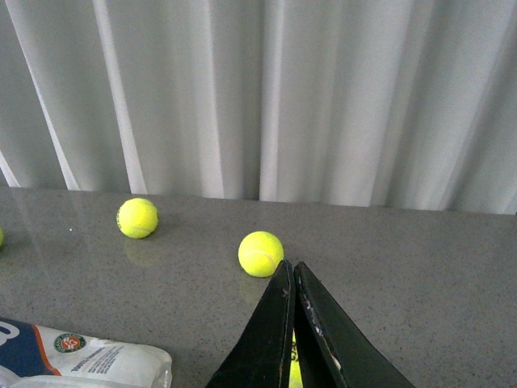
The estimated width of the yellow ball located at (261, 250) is 6.5 cm.
